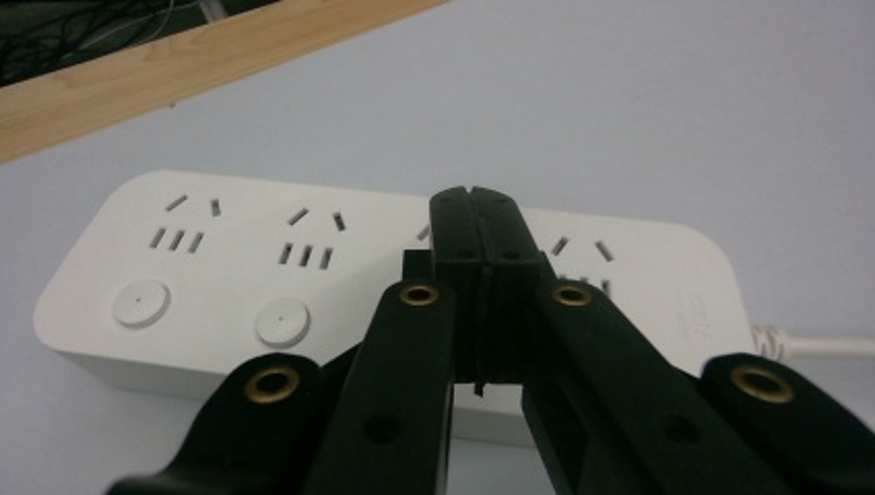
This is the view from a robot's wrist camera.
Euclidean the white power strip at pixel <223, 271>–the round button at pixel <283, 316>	3cm
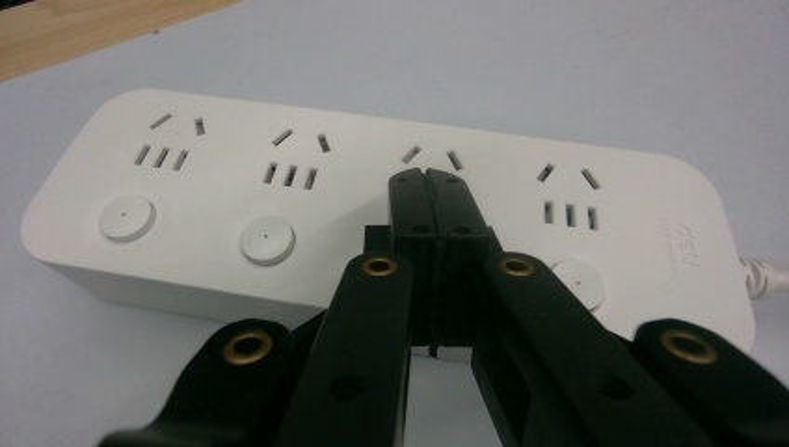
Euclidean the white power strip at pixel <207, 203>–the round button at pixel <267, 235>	2cm
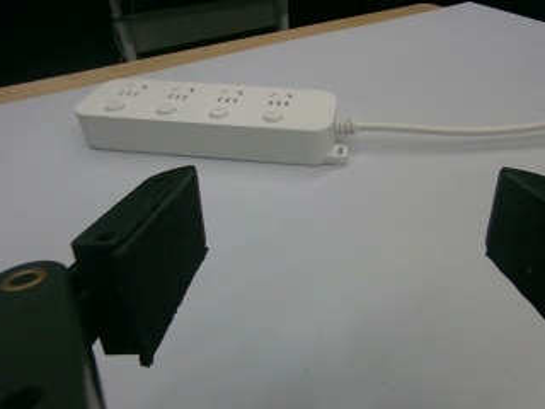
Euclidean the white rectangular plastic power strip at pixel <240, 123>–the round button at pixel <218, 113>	2cm
